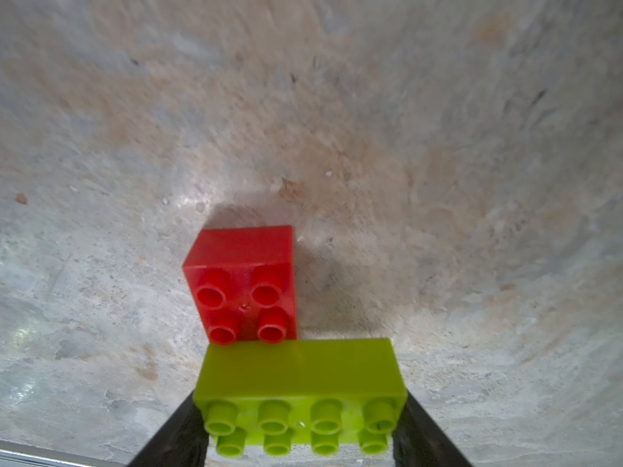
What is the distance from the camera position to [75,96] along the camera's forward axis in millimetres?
60

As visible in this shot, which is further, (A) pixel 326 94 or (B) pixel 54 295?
(B) pixel 54 295

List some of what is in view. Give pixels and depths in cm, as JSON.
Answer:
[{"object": "lime brick", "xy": [298, 376], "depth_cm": 7.7}, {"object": "red brick", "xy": [244, 283], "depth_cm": 7.2}]

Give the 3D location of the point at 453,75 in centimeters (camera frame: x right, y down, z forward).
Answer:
(3.2, -3.3, 6.3)

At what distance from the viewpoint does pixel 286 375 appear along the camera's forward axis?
76mm

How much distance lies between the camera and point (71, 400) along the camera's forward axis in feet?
0.413

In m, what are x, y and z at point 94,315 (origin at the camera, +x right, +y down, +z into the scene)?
(-0.084, 0.030, 0.095)

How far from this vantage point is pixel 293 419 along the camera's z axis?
0.078m

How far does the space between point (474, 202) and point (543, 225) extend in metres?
0.024

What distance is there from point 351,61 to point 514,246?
7.4 centimetres

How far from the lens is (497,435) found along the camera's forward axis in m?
0.160

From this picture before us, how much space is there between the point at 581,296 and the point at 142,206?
0.496 ft

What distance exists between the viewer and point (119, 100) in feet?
0.199

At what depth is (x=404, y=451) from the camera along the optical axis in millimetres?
79

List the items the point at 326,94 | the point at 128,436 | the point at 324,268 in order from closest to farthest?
the point at 326,94 → the point at 324,268 → the point at 128,436

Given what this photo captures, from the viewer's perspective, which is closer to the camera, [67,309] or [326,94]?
[326,94]

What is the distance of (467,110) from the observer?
0.066 meters

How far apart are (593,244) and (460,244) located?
0.133 feet
